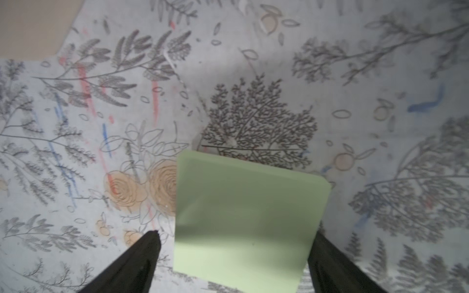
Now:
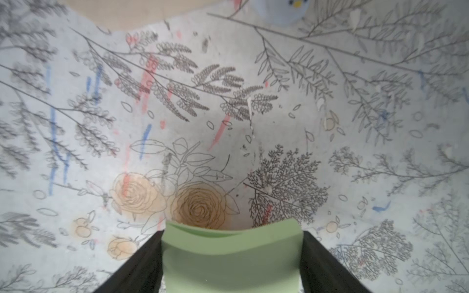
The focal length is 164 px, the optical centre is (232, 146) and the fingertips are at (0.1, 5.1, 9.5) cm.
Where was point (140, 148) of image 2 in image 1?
[106, 148]
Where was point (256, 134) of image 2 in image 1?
[189, 86]
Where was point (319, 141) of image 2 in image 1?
[265, 54]
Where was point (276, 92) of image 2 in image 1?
[186, 27]
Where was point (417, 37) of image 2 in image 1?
out of view
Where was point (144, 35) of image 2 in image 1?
[67, 50]
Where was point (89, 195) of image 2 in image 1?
[95, 201]
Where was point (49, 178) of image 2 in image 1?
[69, 195]
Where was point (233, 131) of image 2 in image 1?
[166, 95]
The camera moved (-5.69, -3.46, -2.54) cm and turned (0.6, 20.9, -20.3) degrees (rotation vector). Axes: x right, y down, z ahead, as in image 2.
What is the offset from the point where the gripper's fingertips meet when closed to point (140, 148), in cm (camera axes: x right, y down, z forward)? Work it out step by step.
Match in image 1: (106, 148)
Lens distortion: small
Without the rotation = (106, 148) rotated by (-0.6, -20.9, 20.3) degrees = (-20, 71)
Parallax in x = -20 − 140 = -160 px
Pixels from centre = -20 − 232 = -252 px
Depth = (focal length × move right − pixels from centre × move ahead) / parallax = (164 × (-5.69) − (-252) × (-2.54)) / (-160) = (-933.16 − 640.08) / (-160) = -1573.24 / (-160) = 9.8 cm
Right of the camera = (x − centre x) × depth / focal length = (140 − 232) × 9.8 / 164 = -5.5 cm
Down from the camera = (y − centre y) × depth / focal length = (148 − 146) × 9.8 / 164 = 0.1 cm
Offset = (right, down, depth) − fingertips = (-5.5, 0.1, 9.8) − (0.1, 5.1, 9.5) = (-5.6, -5.0, 0.3) cm
Between the fingers? no
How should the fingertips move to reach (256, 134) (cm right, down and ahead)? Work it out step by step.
Match in image 1: (189, 86)
Lens distortion: small
Without the rotation = (189, 86) rotated by (-0.6, -20.9, 20.3) degrees = (146, 54)
Parallax in x = 146 − 256 = -110 px
Pixels from centre = 146 − 232 = -86 px
Depth = (focal length × move right − pixels from centre × move ahead) / parallax = (164 × (-5.69) − (-86) × (-2.54)) / (-110) = (-933.16 − 218.44) / (-110) = -1151.6 / (-110) = 10.5 cm
Right of the camera = (x − centre x) × depth / focal length = (256 − 232) × 10.5 / 164 = 1.5 cm
Down from the camera = (y − centre y) × depth / focal length = (134 − 146) × 10.5 / 164 = -0.8 cm
Offset = (right, down, depth) − fingertips = (1.5, -0.8, 10.5) − (0.1, 5.1, 9.5) = (1.4, -5.9, 1.0) cm
Between the fingers? no
